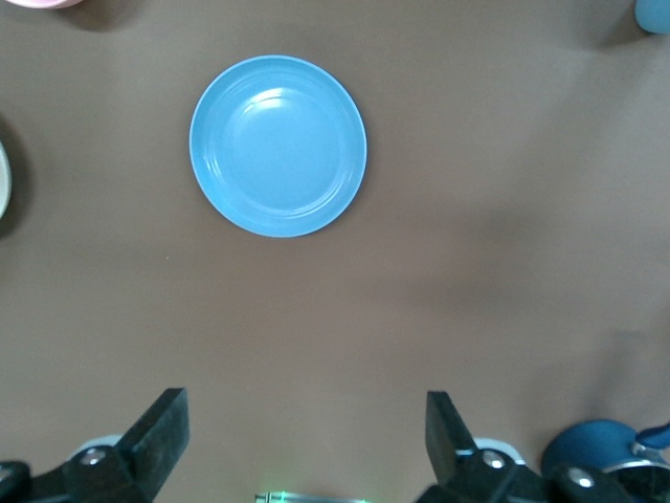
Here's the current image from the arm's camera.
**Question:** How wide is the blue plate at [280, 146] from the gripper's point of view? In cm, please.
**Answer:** 19.8 centimetres, roughly.

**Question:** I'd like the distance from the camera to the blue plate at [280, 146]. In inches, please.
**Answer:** Looks like 18.5 inches.

